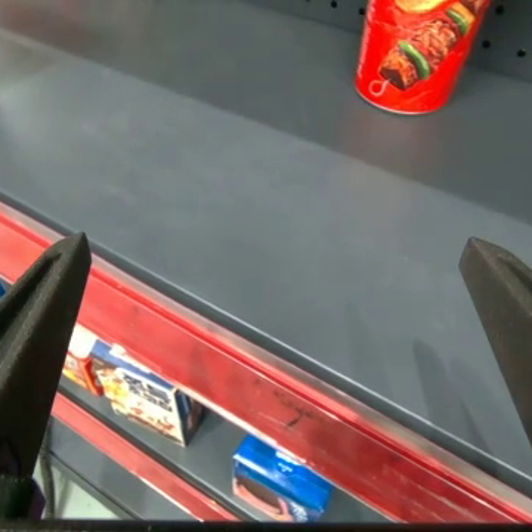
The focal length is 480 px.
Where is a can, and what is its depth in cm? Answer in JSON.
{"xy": [418, 34], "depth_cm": 26.8}
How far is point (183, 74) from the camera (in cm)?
32.1
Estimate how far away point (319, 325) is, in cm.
20.4
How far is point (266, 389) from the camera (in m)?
0.193
